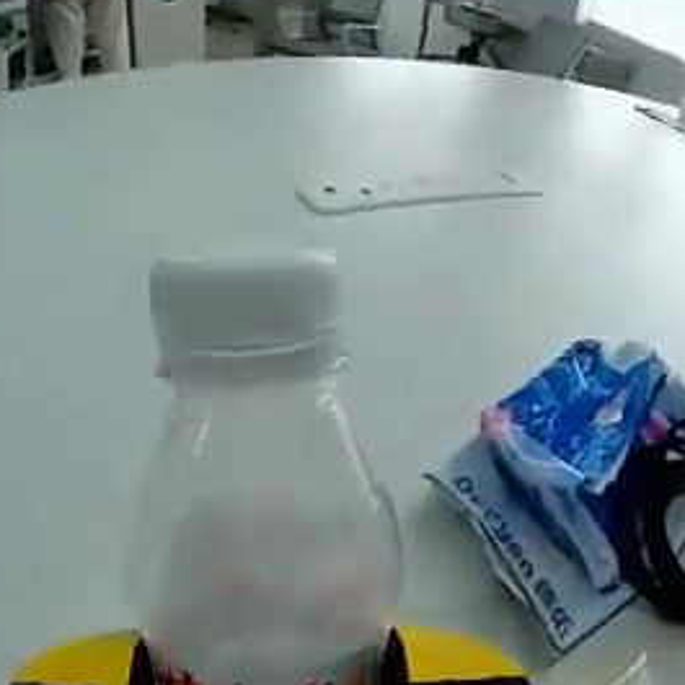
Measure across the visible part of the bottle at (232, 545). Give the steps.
Physical size ≈ 4.8 cm
Opposite edges: (133, 545), (396, 545)
Size in pixels = 396 − 133 = 263 px
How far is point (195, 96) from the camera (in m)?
0.68
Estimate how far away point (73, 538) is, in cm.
22.8
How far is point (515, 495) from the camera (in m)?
0.24
